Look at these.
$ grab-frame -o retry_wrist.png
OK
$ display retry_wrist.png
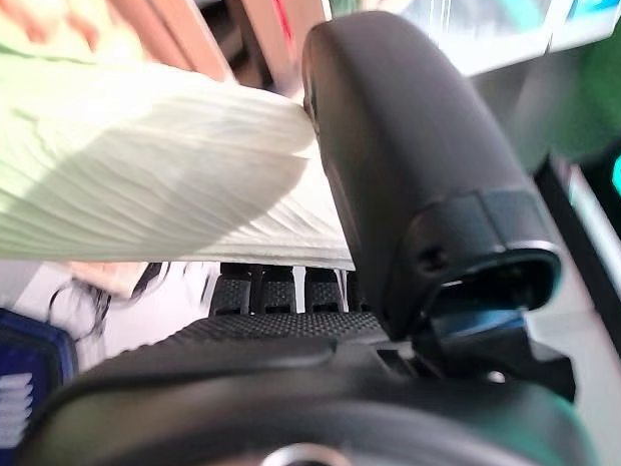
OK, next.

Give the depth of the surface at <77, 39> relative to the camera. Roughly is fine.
Roughly 0.35 meters from the viewpoint.
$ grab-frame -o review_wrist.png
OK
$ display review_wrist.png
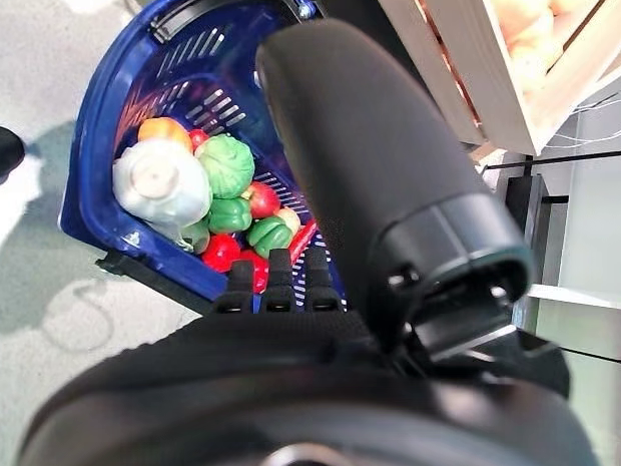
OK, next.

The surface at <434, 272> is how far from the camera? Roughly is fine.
Close to 0.05 meters.
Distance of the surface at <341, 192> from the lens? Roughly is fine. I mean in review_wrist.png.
Depth: 0.06 meters.
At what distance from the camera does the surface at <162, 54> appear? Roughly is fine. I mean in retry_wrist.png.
The surface at <162, 54> sits about 0.46 meters away.
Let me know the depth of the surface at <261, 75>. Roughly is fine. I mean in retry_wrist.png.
About 0.51 meters from the camera.
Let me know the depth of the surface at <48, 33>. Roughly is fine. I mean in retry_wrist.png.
Approximately 0.32 meters.
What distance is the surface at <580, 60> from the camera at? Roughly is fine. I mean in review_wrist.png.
About 0.38 meters.
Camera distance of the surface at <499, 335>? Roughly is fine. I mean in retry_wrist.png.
0.06 meters.
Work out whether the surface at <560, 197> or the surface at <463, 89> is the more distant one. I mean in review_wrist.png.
The surface at <560, 197>, I'd say.
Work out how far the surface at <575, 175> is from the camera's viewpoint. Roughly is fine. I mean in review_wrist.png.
Looks like 1.37 meters.
